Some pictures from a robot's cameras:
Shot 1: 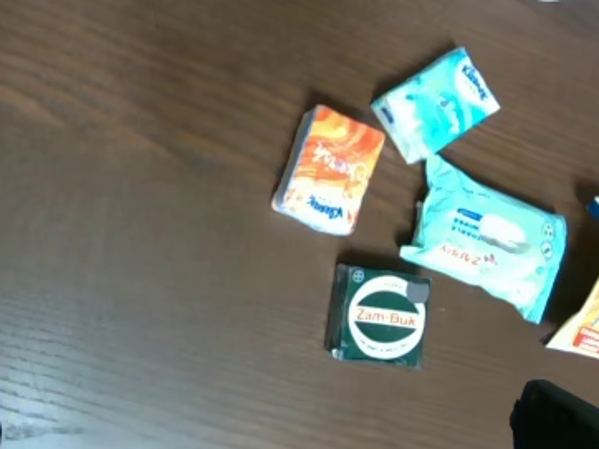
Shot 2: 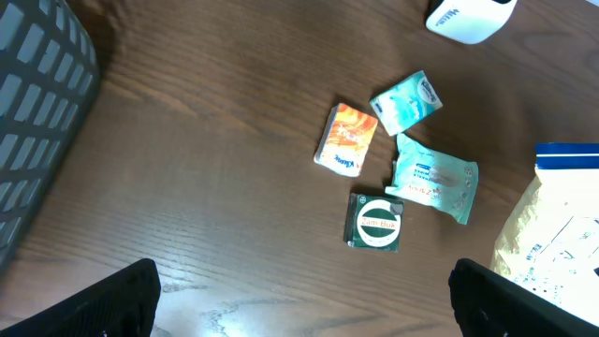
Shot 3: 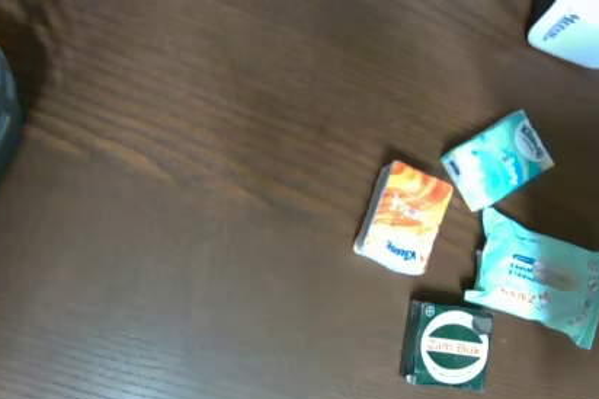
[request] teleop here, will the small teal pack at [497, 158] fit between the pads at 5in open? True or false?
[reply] true
